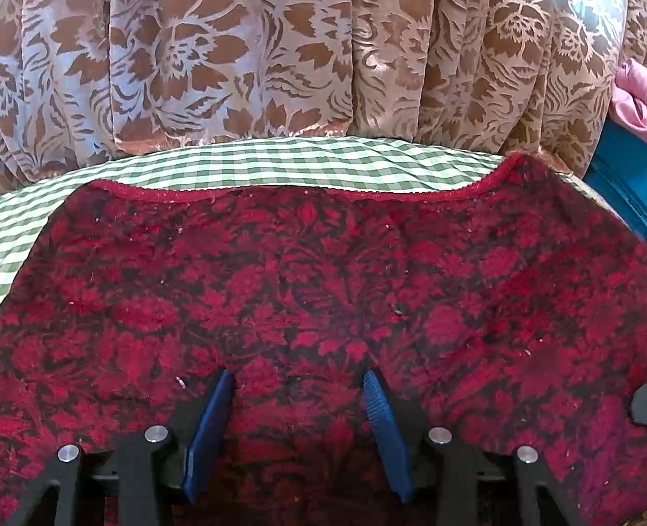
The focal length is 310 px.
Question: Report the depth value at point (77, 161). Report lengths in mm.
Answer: Approx. 359mm.

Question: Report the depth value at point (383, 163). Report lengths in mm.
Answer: Approx. 384mm.

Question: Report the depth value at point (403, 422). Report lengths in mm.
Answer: Approx. 78mm.

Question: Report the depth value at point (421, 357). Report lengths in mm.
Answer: Approx. 127mm.

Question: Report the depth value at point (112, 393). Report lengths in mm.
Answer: Approx. 100mm.

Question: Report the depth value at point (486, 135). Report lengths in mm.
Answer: Approx. 531mm.

